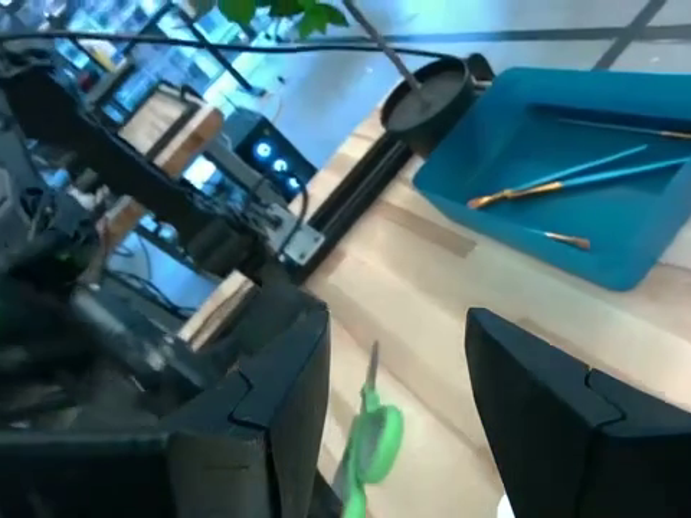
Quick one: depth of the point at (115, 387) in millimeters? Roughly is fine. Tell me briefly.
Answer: The camera is separated from the point at (115, 387) by 218 mm.
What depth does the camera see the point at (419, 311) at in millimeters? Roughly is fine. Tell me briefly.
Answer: The point at (419, 311) is at a depth of 501 mm.
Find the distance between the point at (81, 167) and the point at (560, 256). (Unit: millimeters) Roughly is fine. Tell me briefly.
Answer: From the point at (81, 167) to the point at (560, 256) it is 473 mm.
